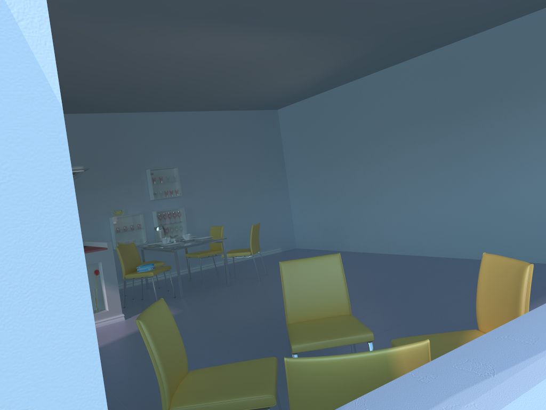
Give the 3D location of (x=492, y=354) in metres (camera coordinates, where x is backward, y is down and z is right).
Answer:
(-0.94, 0.30, 0.44)

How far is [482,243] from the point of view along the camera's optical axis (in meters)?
5.29

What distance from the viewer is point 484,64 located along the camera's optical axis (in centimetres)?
516

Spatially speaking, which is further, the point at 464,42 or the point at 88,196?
the point at 88,196

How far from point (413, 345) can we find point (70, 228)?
0.91m

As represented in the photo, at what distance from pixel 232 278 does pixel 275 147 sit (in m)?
2.92

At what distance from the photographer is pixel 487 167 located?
5135 mm

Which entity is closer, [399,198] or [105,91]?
[105,91]

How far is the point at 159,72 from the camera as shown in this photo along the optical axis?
16.5ft

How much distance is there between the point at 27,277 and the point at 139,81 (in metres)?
5.29

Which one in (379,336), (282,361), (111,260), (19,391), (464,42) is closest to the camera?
(19,391)

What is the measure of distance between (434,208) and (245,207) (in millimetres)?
3256

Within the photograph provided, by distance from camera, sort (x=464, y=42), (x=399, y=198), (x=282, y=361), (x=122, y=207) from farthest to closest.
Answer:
(x=122, y=207)
(x=399, y=198)
(x=464, y=42)
(x=282, y=361)

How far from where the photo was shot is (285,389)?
2.60m

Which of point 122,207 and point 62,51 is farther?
point 122,207

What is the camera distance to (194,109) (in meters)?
7.37

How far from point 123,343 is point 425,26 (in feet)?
13.5

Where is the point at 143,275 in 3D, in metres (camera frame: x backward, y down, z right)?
(-5.24, 0.78, -1.43)

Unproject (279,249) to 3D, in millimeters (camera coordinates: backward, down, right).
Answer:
(-8275, 779, 107)

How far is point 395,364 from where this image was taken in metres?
1.10

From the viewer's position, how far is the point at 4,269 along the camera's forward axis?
1.20 ft

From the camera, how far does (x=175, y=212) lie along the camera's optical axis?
7074 millimetres

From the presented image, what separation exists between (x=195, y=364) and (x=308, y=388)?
226 centimetres
